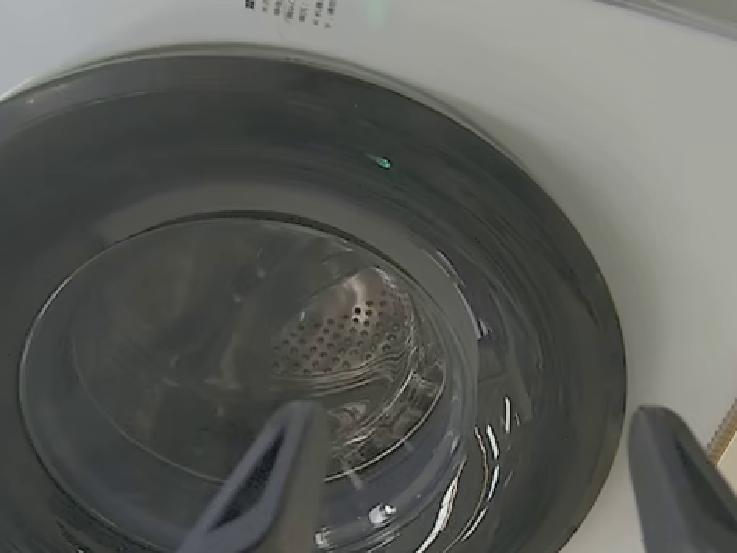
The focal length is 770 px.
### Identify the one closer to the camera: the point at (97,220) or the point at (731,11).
The point at (97,220)

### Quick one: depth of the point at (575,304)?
44.5 centimeters

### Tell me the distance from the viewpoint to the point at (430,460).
56.9 centimeters

